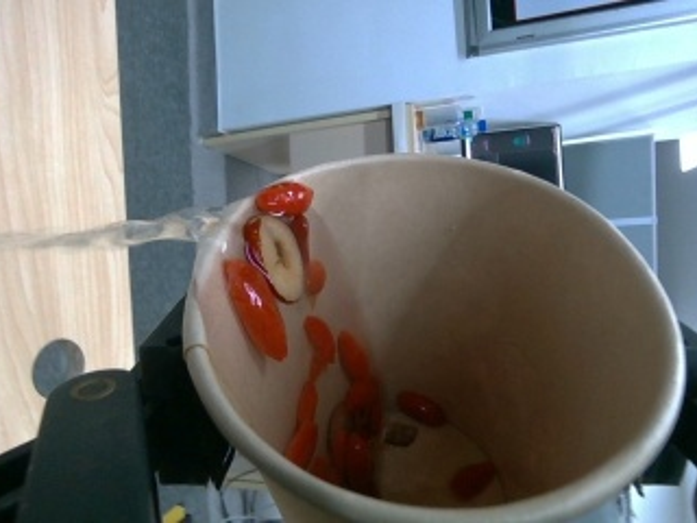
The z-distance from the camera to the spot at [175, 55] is 1.54 metres.
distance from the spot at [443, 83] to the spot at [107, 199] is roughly 1.16 metres
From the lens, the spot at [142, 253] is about 1.36 metres away.
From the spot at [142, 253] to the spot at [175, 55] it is 0.67 metres.
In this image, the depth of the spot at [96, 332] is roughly 0.44 metres.
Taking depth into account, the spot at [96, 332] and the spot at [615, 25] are 1.45 metres apart.
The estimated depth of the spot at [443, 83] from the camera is 1.39 metres.
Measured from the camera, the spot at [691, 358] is 0.07 metres away.
